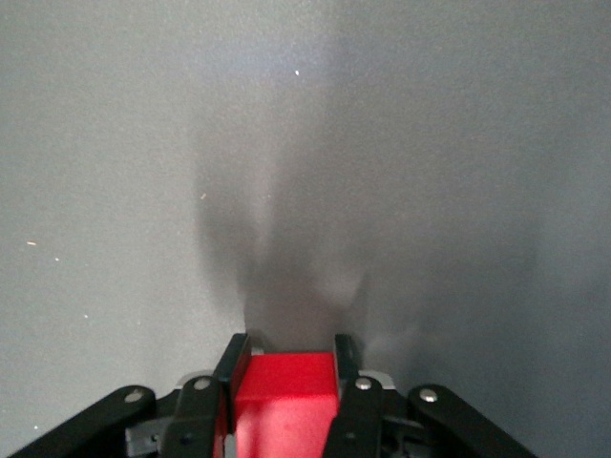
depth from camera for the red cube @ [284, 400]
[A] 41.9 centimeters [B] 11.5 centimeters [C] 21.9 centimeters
[B] 11.5 centimeters
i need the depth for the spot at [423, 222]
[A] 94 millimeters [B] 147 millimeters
[B] 147 millimeters
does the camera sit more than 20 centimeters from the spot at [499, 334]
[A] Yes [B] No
[B] No
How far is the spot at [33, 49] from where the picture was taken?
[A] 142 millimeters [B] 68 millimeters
[A] 142 millimeters
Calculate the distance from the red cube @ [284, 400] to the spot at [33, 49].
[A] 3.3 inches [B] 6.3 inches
[B] 6.3 inches
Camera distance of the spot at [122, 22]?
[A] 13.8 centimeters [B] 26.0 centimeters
[A] 13.8 centimeters
